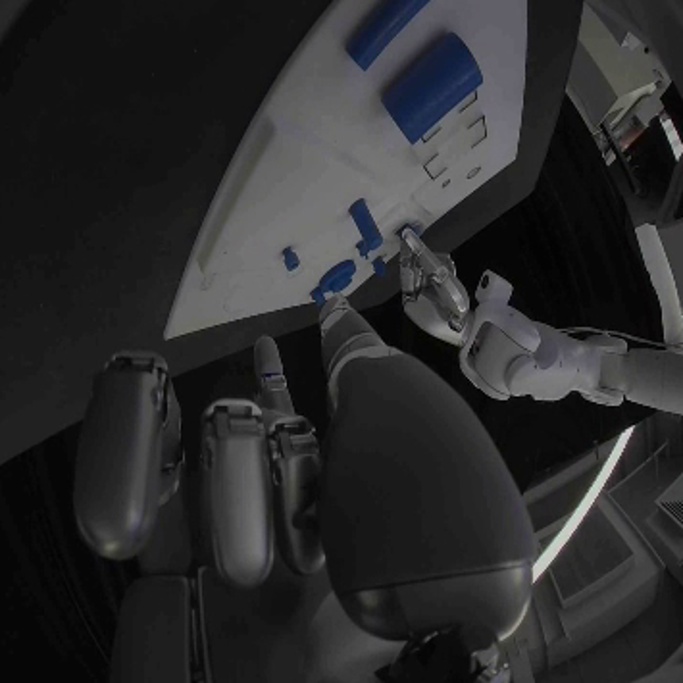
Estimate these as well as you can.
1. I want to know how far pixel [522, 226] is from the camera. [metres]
I'd say 1.170m.
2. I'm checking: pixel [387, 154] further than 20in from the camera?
No.
